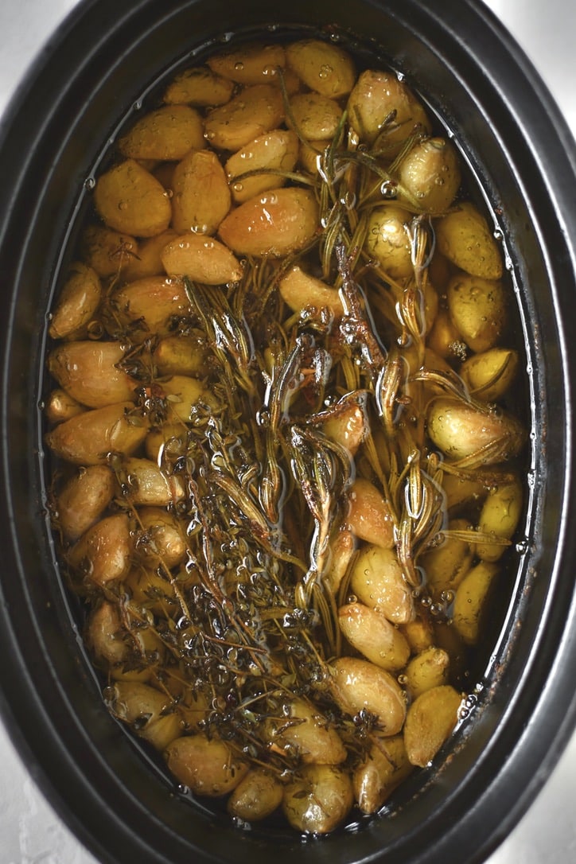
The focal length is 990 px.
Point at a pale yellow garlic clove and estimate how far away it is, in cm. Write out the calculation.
Pixel: (98, 433)
Opposite edges: (48, 445), (145, 422)
Apparent span = sqrt((145 - 48)^2 + (445 - 422)^2) = 100 px
Real span: about 2.9 cm
Depth = focal length * real span / apparent span = 990 * 2.9 / 100 = 28.7 cm
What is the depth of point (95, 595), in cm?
29.2
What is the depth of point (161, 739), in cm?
29.0
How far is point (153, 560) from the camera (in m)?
0.29
